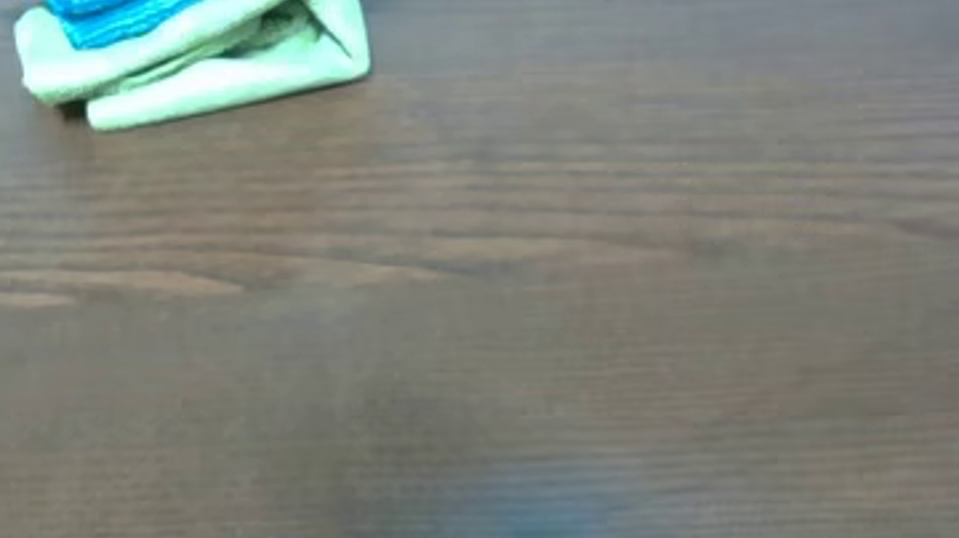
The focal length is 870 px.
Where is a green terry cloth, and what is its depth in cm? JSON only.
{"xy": [265, 41], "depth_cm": 39.1}
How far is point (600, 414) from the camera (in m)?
0.269
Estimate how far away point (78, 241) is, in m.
0.341
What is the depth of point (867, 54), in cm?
39.2
